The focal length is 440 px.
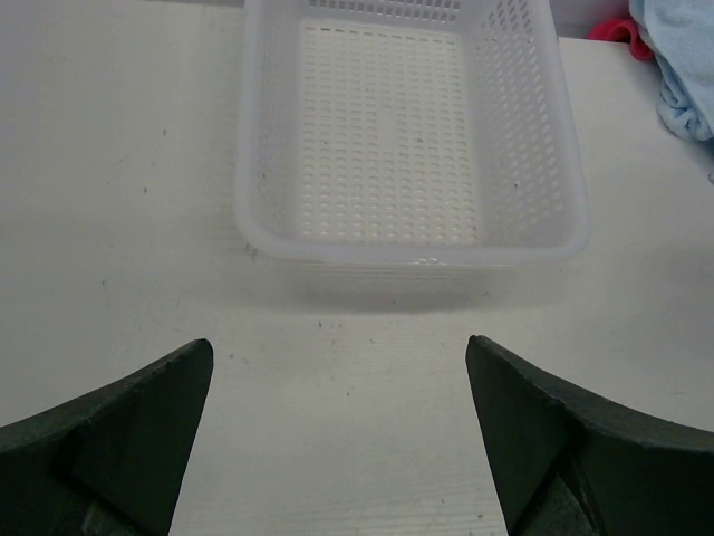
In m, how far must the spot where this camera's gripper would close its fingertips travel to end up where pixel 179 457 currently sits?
0.058

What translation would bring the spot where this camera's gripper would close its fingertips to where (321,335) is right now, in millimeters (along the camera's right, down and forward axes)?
(-28, 30, 225)

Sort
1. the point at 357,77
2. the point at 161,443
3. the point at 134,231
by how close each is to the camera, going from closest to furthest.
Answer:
the point at 161,443 → the point at 134,231 → the point at 357,77

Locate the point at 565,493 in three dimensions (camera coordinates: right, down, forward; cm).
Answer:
(3.8, 4.2, 8.1)

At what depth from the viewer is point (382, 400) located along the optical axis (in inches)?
14.36

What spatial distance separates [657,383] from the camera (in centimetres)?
40.8

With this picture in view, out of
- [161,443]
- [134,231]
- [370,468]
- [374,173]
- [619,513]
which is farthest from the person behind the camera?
[374,173]

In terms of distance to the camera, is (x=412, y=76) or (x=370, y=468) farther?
(x=412, y=76)

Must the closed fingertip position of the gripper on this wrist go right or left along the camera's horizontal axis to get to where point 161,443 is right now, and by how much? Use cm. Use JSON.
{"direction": "left", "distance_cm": 4.3}

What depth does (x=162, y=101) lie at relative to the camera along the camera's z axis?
0.417 metres

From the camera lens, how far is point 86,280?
35.7cm

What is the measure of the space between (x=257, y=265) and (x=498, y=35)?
33.3cm

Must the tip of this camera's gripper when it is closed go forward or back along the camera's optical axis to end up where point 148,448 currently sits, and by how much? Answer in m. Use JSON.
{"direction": "back", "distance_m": 0.047}

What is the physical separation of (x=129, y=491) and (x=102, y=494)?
0.011 m

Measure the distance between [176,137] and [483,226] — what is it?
1.002 feet

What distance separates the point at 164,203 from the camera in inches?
15.23

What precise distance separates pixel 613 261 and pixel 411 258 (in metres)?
0.264

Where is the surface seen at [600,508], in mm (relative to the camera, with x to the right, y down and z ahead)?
(38, 38, 69)

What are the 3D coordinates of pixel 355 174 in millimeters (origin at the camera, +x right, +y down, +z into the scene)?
(-9, -94, 421)

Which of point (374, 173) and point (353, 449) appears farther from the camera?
point (374, 173)

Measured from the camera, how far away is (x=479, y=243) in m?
0.419

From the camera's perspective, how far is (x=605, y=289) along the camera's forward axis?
43.0 centimetres

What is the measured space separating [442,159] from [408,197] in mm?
58

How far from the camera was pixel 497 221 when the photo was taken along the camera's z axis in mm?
415

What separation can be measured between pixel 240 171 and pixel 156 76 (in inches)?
8.40

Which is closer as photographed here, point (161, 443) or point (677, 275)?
point (161, 443)

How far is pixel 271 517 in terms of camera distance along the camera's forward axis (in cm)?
32.6
